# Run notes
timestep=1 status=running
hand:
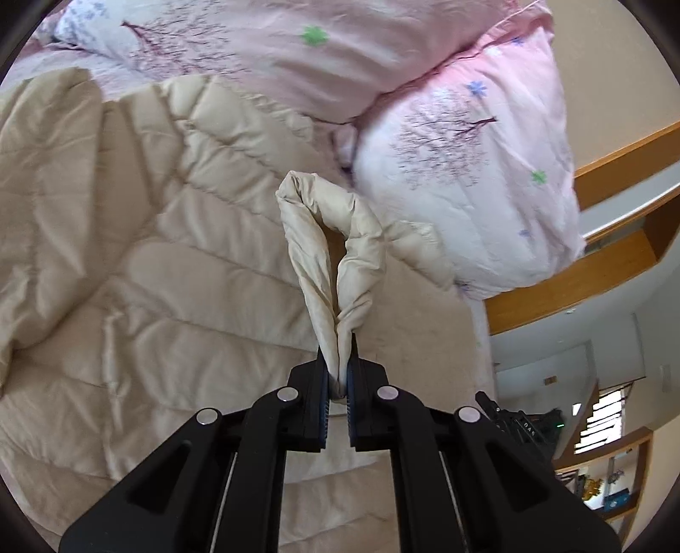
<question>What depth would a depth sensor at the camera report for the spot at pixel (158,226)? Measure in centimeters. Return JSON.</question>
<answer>{"answer_cm": 12.2}</answer>
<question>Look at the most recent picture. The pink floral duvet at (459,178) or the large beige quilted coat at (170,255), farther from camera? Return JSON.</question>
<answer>{"answer": "pink floral duvet"}</answer>
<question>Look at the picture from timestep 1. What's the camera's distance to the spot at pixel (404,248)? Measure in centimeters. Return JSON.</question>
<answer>{"answer_cm": 31.8}</answer>
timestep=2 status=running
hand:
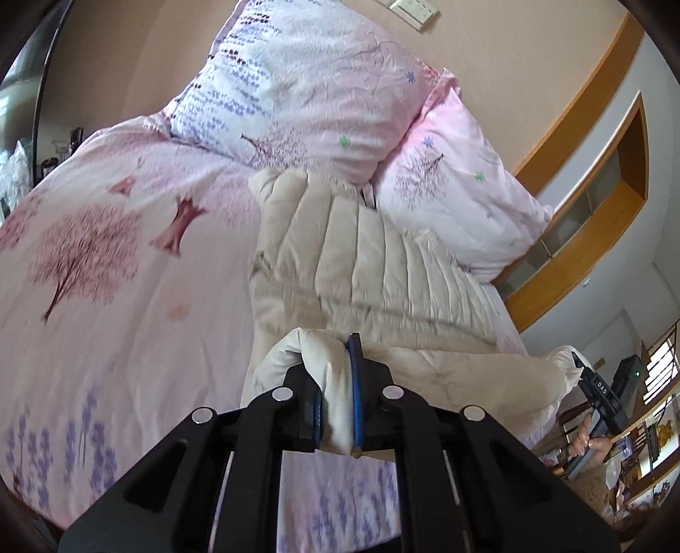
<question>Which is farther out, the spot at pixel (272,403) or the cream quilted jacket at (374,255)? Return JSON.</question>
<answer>{"answer": "cream quilted jacket at (374,255)"}</answer>
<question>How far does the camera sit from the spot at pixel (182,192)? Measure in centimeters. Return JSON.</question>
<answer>{"answer_cm": 28.4}</answer>
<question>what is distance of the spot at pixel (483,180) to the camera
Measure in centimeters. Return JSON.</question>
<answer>{"answer_cm": 47.7}</answer>
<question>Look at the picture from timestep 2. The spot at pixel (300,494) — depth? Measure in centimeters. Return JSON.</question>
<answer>{"answer_cm": 13.4}</answer>
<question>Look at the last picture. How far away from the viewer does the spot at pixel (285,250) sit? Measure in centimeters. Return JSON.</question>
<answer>{"answer_cm": 27.0}</answer>
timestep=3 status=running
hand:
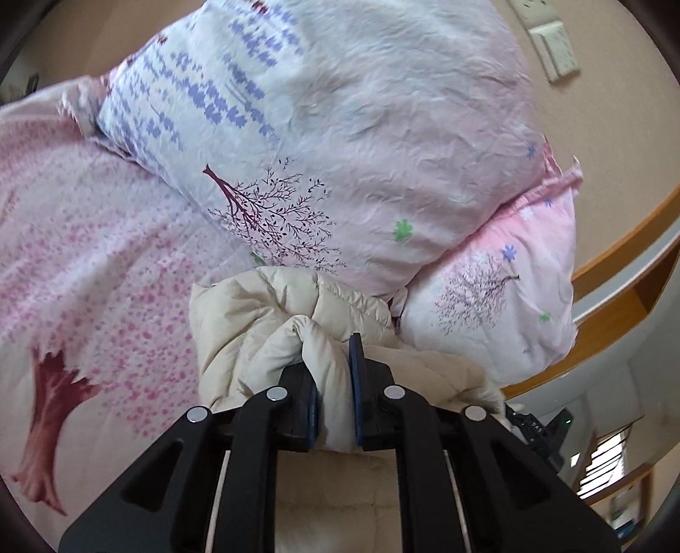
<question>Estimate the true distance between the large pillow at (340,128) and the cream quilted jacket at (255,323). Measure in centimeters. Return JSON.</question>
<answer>{"answer_cm": 15.0}</answer>
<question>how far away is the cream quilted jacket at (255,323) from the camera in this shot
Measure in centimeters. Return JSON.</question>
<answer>{"answer_cm": 14.5}</answer>
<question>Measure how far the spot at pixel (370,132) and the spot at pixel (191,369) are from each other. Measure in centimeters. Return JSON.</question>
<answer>{"answer_cm": 21.7}</answer>
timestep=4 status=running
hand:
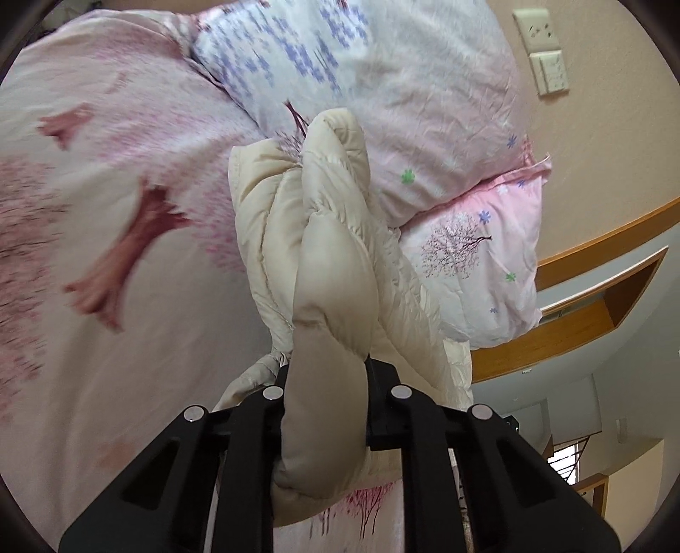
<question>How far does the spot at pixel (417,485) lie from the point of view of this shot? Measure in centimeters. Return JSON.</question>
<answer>{"answer_cm": 4.2}</answer>
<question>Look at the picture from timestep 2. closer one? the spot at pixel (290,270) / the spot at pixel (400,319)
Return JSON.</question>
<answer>{"answer": "spot at pixel (290,270)"}</answer>
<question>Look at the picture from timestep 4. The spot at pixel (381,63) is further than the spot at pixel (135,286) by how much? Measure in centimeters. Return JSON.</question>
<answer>{"answer_cm": 10.2}</answer>
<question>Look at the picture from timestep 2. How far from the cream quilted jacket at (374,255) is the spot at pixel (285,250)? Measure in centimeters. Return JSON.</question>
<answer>{"answer_cm": 12.3}</answer>
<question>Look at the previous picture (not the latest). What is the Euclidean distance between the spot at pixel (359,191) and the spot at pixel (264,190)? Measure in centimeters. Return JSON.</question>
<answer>{"answer_cm": 7.7}</answer>
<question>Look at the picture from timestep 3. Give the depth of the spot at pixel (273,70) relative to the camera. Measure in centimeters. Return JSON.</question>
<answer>{"answer_cm": 13.6}</answer>
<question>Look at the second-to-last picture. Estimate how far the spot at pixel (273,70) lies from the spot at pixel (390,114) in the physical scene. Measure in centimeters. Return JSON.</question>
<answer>{"answer_cm": 9.6}</answer>
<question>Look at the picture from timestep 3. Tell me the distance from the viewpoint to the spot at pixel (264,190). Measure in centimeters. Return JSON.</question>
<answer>{"answer_cm": 18.6}</answer>
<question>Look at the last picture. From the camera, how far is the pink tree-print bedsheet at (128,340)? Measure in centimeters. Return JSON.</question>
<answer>{"answer_cm": 9.6}</answer>
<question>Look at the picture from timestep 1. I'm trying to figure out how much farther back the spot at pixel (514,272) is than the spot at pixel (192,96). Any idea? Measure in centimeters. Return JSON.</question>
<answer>{"answer_cm": 27.8}</answer>
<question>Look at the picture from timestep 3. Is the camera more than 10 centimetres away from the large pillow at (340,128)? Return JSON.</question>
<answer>{"answer": true}</answer>
